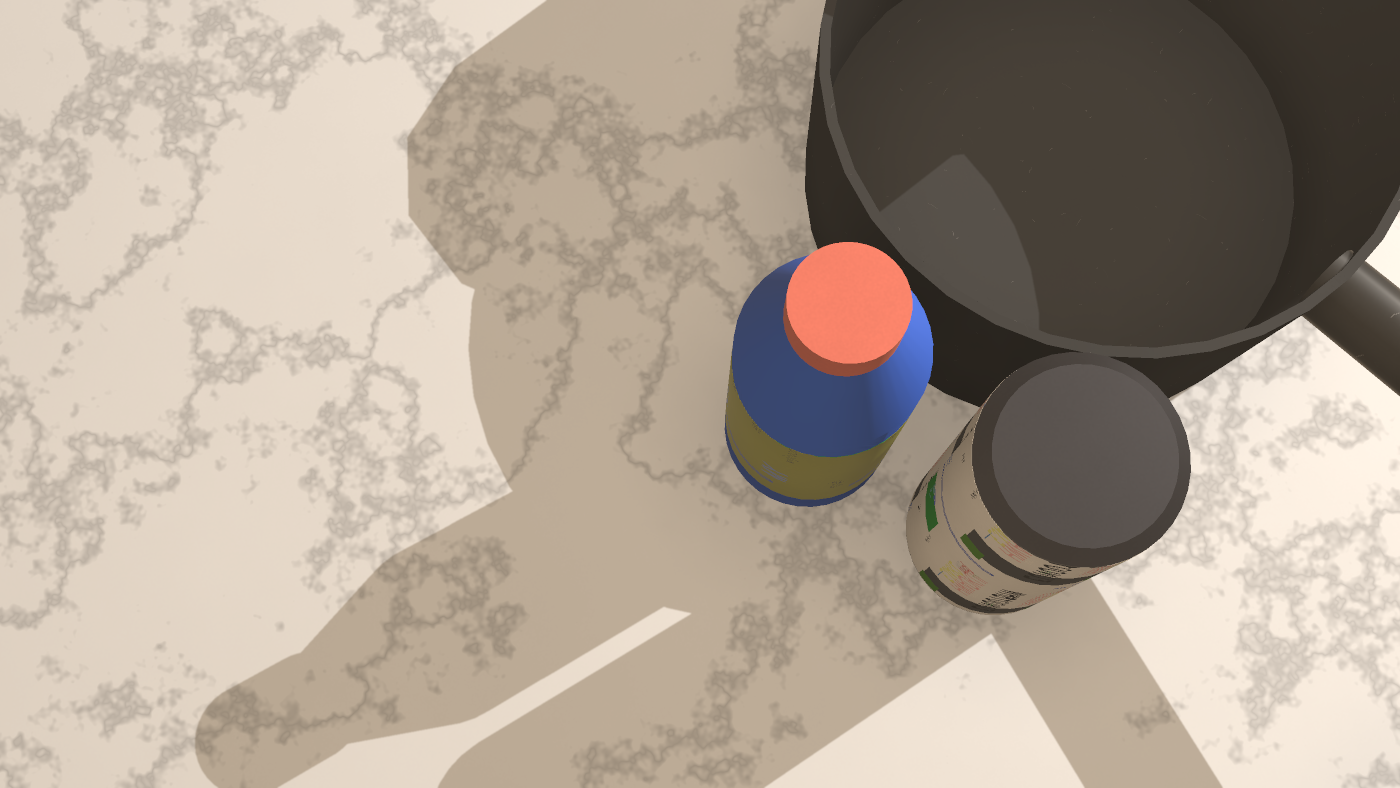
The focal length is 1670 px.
- the can located at (1049, 484) camera distance: 40.0 centimeters
- the bottle located at (824, 373) z distance from camera: 41.1 centimeters
- camera depth of the point at (857, 118): 55.8 centimeters
- the point at (1225, 68) camera distance: 56.3 centimeters
- the point at (985, 140) camera depth: 55.7 centimeters
- the point at (169, 47)-the point at (896, 333) closer to camera: the point at (896, 333)
- depth to the point at (431, 762): 51.5 centimeters
